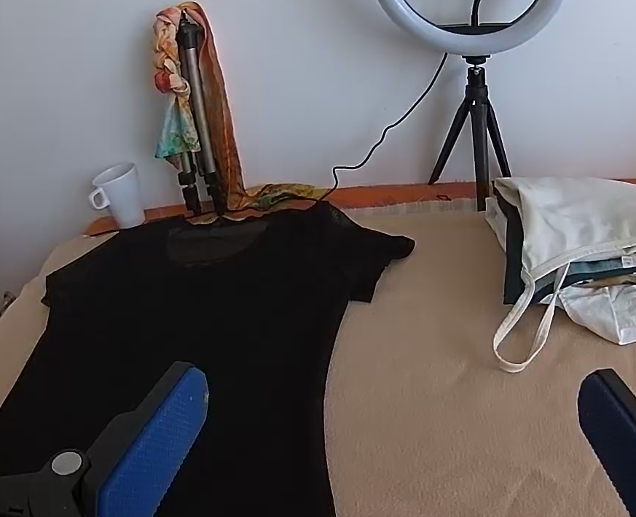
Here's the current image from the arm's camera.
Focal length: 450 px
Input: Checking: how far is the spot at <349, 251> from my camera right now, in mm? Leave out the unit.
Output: 523
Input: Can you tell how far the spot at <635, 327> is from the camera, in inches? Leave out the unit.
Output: 13.3
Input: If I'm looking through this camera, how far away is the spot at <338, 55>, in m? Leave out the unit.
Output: 0.593
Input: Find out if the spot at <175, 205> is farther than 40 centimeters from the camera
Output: yes
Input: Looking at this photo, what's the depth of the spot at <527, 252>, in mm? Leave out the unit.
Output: 388
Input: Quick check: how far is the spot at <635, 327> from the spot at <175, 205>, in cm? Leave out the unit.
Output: 72.0
